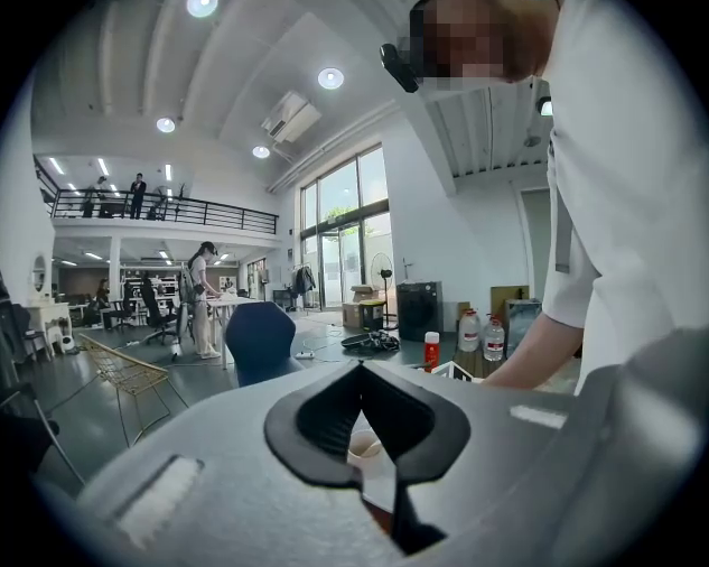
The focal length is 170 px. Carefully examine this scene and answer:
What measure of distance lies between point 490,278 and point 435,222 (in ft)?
4.462

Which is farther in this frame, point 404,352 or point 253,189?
point 253,189

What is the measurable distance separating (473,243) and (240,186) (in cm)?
696.5

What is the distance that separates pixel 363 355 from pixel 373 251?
2.511 metres

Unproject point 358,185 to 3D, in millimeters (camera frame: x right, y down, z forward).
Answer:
(114, -2548, 3988)

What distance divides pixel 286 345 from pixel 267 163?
22.146 feet

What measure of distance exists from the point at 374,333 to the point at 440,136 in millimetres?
2736

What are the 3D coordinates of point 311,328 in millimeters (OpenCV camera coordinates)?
(-871, 934, 3343)

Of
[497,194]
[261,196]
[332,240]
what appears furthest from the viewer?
[261,196]

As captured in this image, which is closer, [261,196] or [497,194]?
[497,194]

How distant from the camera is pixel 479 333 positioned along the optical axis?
2.056 m

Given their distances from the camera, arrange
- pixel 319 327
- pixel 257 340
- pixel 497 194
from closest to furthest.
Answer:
pixel 257 340
pixel 497 194
pixel 319 327

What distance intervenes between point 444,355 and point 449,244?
1846 millimetres

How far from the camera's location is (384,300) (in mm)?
3172

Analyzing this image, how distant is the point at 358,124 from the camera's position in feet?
10.603

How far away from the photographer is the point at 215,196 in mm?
4122

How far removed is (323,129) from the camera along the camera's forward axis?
3.821m

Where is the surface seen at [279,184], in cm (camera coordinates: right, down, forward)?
(-280.3, -367.9, 540.7)

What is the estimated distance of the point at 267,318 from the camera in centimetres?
103.4

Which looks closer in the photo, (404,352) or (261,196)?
(404,352)

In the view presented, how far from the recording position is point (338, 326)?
3.403m

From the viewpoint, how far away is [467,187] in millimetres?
2358

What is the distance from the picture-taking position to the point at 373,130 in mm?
3330
